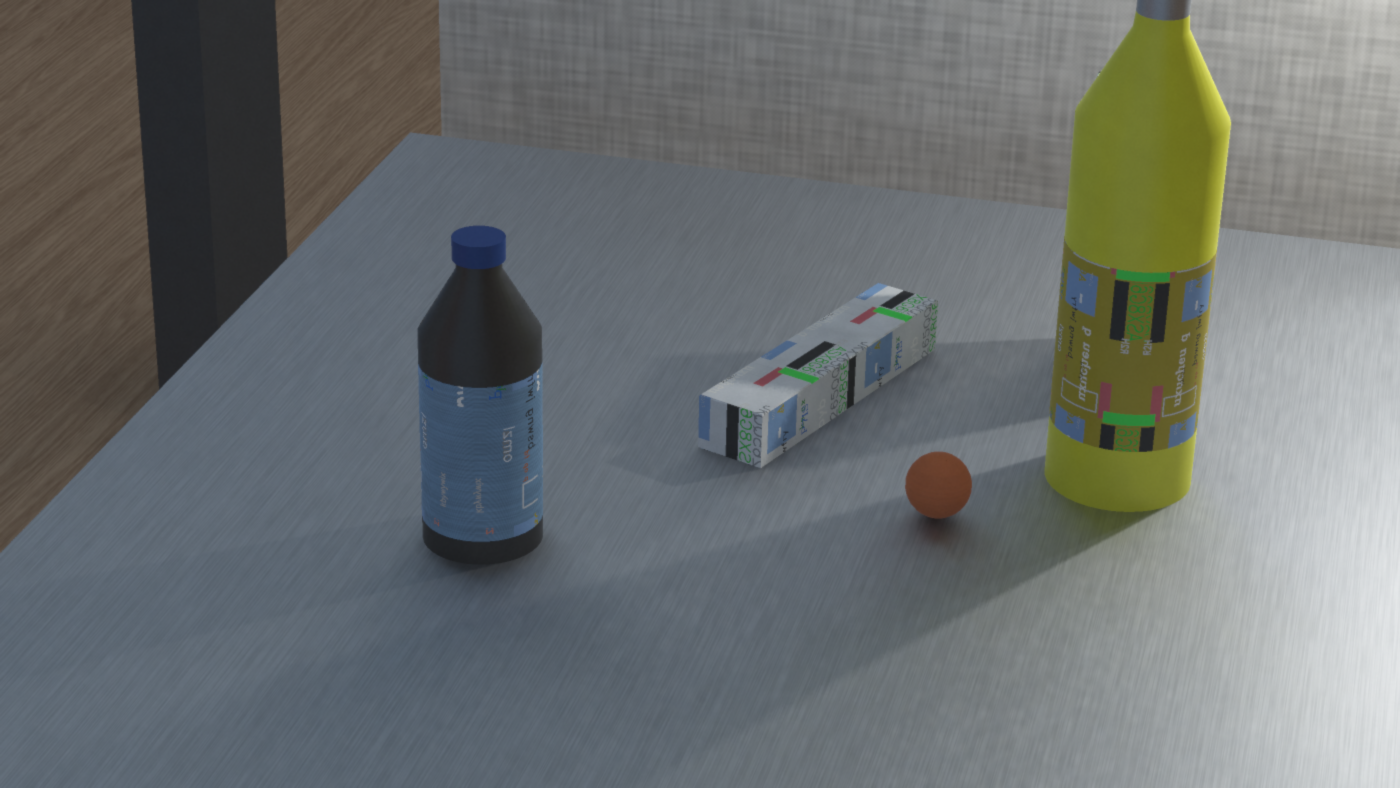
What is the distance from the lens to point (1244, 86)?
2.131m

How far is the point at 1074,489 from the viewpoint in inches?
66.65

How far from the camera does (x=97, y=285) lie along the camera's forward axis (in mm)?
3868

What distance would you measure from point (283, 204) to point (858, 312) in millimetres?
1843

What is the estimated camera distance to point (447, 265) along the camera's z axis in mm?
1984

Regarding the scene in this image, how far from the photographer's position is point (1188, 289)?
1.628m

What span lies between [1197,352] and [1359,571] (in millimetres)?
156

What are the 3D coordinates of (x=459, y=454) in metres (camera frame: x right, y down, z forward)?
(-0.134, 0.034, 1.584)

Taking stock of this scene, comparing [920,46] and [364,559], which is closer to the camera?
[364,559]

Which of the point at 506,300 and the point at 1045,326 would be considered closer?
the point at 506,300

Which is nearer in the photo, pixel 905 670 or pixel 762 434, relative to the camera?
pixel 905 670

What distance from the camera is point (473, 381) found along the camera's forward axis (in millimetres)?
1562

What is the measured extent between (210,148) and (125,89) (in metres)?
1.284

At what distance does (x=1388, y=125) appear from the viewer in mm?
2116

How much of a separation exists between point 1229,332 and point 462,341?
1.973 ft

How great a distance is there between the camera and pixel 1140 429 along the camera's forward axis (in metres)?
1.661

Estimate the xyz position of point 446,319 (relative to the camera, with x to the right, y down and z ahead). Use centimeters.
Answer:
(-13.9, -4.1, 156.2)
